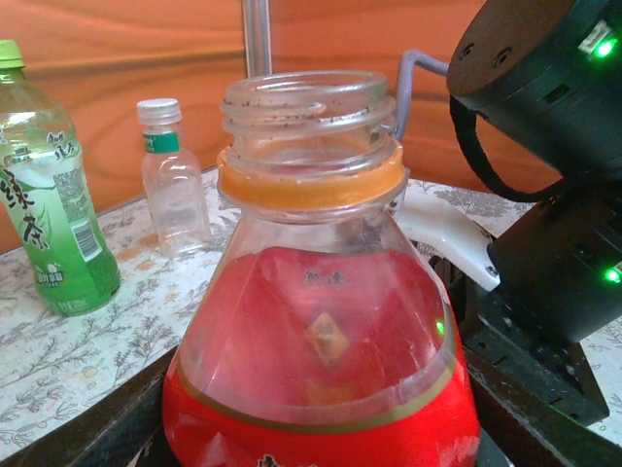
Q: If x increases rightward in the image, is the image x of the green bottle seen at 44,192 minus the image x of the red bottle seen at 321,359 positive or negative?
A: Negative.
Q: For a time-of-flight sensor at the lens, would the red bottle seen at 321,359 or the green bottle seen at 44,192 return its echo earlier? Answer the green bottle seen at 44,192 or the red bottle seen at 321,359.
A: The red bottle.
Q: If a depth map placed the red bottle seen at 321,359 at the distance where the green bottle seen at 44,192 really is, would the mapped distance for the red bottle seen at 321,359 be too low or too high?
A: Too high.
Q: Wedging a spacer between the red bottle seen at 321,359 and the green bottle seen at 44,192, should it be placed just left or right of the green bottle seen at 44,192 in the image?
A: Right.
